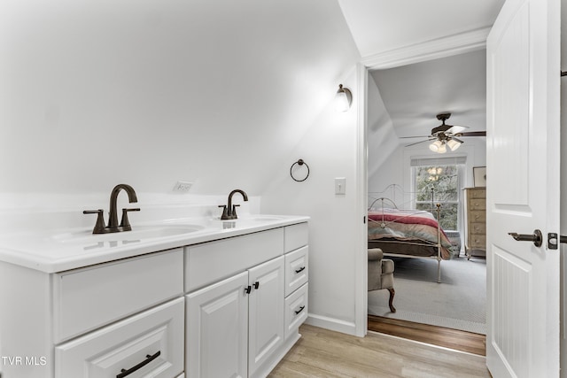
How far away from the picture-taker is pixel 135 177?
1.45 meters

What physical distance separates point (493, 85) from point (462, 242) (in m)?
4.43

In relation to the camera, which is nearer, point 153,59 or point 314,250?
point 153,59

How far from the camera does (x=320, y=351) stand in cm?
188

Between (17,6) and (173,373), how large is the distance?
1209mm

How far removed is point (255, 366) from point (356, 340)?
0.90 meters

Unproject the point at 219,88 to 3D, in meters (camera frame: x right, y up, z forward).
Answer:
(-0.32, 0.51, 1.44)

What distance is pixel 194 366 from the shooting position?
1.08 meters

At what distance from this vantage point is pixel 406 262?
4363mm

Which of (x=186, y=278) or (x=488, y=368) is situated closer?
(x=186, y=278)

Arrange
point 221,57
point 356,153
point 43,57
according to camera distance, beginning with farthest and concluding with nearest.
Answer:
point 356,153 → point 221,57 → point 43,57

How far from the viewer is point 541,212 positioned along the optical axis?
1.10 metres

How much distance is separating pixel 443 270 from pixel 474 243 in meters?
1.14

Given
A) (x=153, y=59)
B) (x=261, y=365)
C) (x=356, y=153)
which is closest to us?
(x=153, y=59)

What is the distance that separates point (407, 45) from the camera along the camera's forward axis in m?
1.99

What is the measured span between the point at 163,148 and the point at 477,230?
506 cm

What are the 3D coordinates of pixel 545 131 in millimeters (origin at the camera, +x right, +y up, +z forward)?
(975, 214, 1065)

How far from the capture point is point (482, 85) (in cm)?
295

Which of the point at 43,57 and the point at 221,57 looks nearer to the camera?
the point at 43,57

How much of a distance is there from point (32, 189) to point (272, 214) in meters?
1.62

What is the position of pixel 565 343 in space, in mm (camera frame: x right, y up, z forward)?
(1197, -654, 1214)

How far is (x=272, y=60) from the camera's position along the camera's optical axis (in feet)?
5.10

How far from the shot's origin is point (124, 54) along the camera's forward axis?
1036 millimetres
